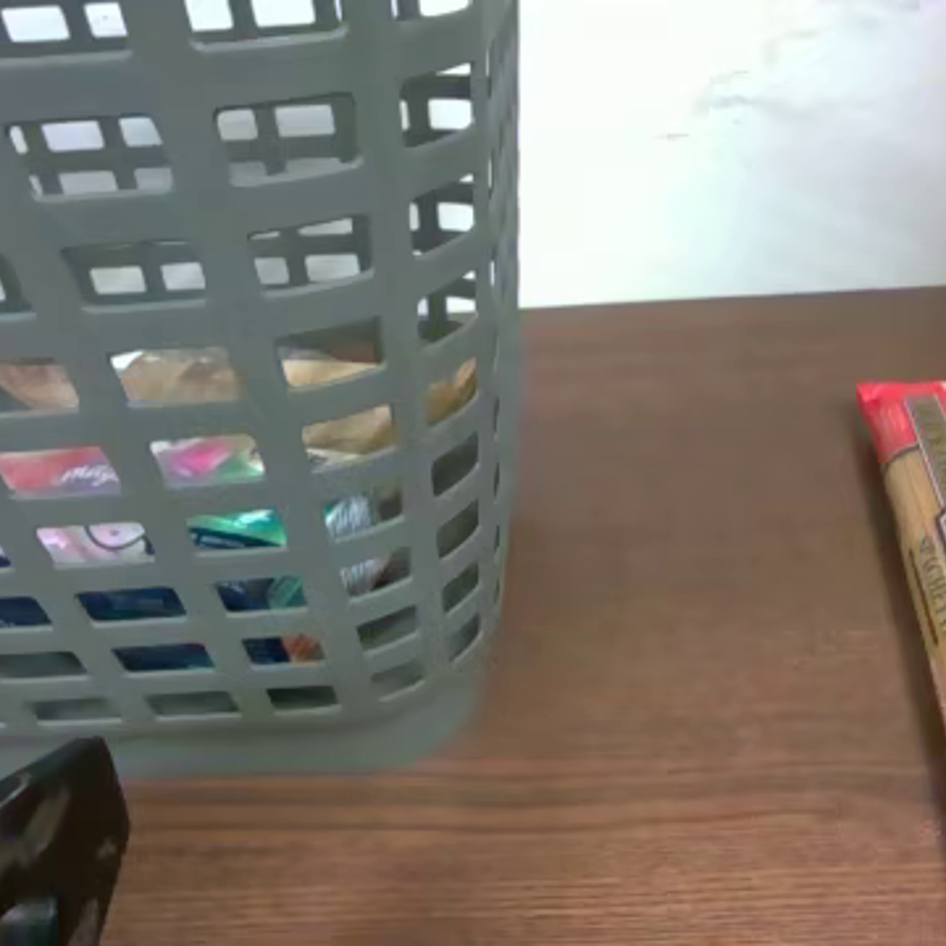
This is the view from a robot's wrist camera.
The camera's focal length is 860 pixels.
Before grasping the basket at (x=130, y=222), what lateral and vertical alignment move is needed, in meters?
left by 0.084, up by 0.047
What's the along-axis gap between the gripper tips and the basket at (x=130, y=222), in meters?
0.092
